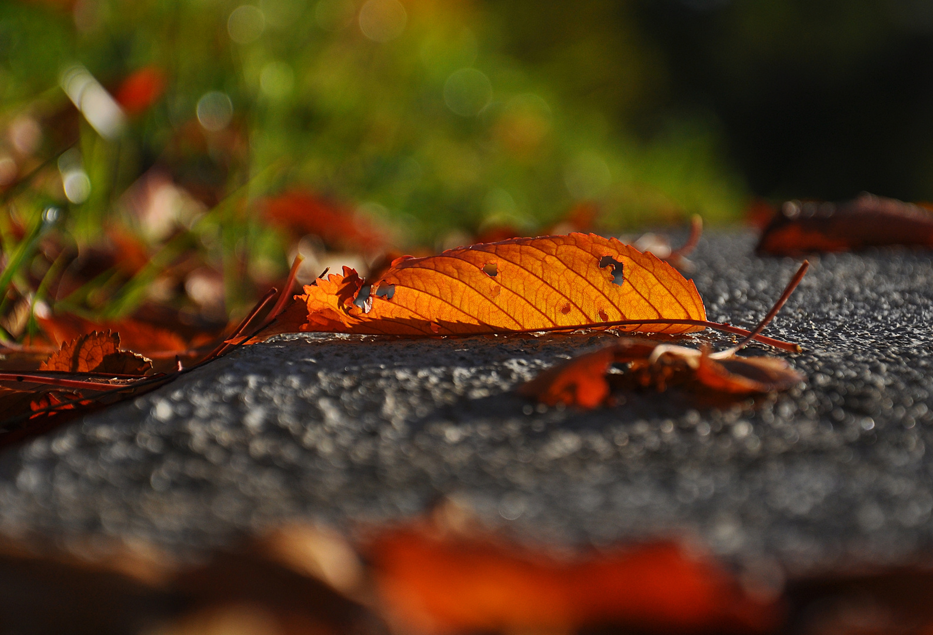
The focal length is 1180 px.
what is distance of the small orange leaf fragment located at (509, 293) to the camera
Looks like 21.2 cm.

